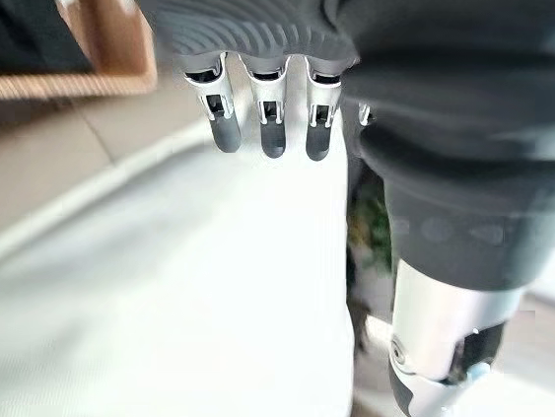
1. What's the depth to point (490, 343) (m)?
Approx. 0.065 m.
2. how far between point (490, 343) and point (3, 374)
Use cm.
Approx. 39.1 cm.
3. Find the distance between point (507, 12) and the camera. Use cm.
Approx. 4.1 cm.
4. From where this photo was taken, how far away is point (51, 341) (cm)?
Approx. 31.5 cm.
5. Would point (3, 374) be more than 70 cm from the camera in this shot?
Nope.
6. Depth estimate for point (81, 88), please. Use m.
Approx. 0.414 m.
